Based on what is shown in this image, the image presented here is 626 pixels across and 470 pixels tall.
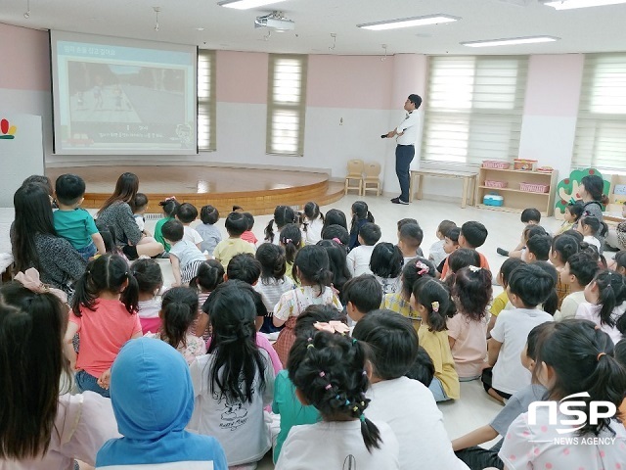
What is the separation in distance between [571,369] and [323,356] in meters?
0.71

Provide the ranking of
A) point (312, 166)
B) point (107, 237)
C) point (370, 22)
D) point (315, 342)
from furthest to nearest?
point (312, 166) → point (370, 22) → point (107, 237) → point (315, 342)

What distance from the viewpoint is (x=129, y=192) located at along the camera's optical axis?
4.21 m

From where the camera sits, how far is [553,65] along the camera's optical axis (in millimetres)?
8453

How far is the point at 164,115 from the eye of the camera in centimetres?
977

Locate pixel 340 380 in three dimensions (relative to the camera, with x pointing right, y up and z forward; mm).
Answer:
(67, -348, 1302)

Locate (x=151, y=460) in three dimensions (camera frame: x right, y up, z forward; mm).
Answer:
(-348, -484, 1165)

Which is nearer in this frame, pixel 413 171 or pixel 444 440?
pixel 444 440

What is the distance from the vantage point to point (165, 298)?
2.21 meters

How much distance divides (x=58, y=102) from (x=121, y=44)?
56.2 inches

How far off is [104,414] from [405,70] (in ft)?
28.6

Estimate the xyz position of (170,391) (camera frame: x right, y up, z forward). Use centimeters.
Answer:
(-30, -33, 116)

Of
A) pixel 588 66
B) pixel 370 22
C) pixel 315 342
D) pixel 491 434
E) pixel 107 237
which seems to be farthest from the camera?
pixel 588 66

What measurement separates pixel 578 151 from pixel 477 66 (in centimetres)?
213

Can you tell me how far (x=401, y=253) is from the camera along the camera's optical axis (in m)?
3.31

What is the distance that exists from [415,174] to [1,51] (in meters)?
6.79

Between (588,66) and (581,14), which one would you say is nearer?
(581,14)

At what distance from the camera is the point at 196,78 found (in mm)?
9891

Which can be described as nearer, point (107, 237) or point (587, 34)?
point (107, 237)

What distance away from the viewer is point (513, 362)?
2598 mm

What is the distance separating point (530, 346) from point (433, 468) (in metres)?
0.56

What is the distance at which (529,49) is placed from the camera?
7996mm

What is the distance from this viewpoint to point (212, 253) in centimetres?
463
